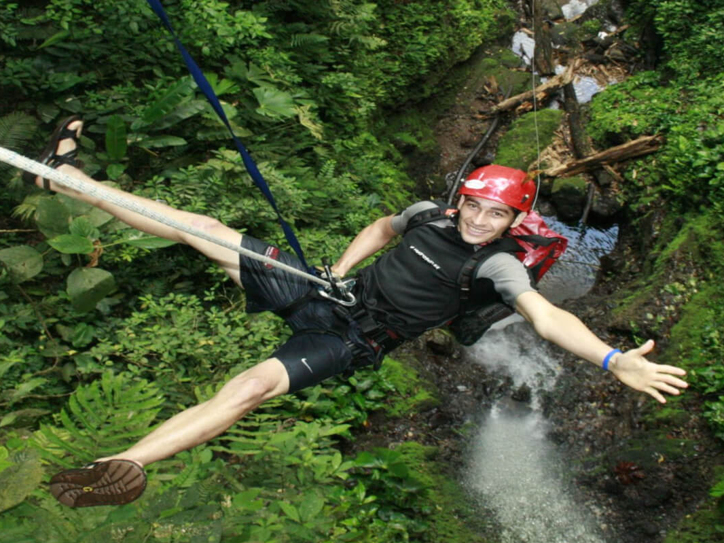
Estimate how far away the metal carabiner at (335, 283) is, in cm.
368.4
